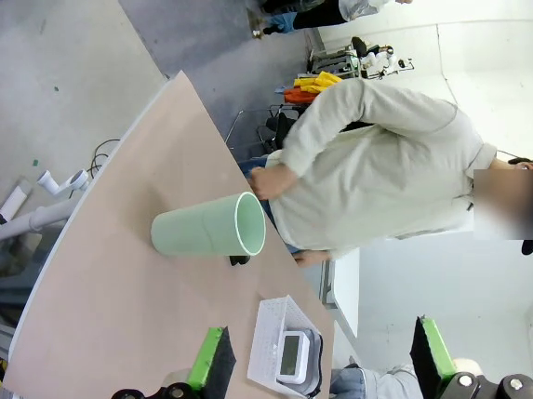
From the image, the width of the cup is estimated at 7.5 cm.
The cup has a depth from the camera of 43.2 cm.
